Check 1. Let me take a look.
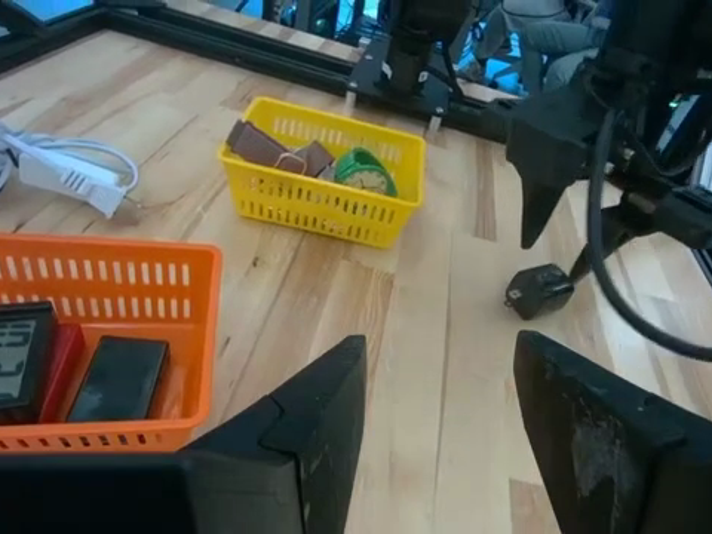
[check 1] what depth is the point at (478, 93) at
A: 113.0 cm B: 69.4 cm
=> B
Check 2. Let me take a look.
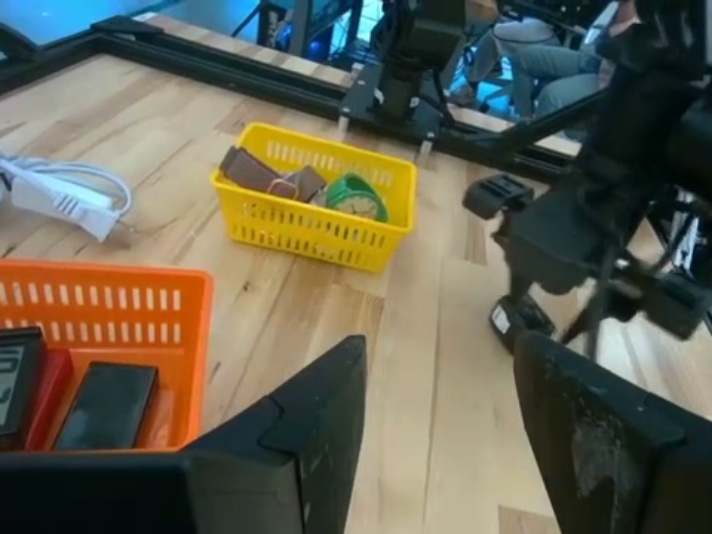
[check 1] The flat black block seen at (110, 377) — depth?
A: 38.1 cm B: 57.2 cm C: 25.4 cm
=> C
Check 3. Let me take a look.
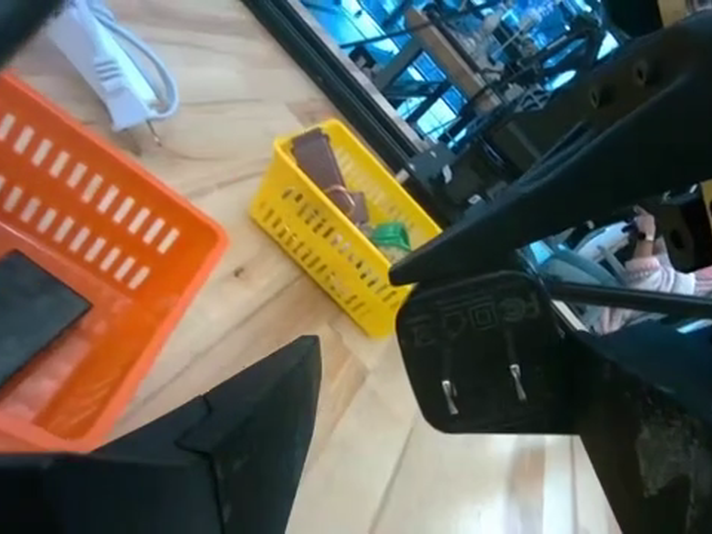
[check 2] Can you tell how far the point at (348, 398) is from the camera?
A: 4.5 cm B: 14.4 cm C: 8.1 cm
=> C
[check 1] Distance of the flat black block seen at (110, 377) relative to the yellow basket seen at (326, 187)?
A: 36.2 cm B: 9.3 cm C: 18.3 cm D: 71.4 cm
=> C
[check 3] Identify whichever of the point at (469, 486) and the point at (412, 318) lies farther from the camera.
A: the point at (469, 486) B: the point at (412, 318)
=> A
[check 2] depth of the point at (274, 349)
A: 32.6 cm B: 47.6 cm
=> A
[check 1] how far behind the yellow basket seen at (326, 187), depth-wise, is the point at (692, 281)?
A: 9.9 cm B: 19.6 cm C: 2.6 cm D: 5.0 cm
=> A
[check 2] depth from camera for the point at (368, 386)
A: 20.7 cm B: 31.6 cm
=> B
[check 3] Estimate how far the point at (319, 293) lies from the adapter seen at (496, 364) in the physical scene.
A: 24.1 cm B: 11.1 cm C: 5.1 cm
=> A
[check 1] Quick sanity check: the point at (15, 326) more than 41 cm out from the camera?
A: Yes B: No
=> B
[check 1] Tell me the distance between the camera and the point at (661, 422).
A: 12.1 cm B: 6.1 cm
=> B
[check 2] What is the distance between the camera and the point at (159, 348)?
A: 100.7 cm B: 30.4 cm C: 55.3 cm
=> B
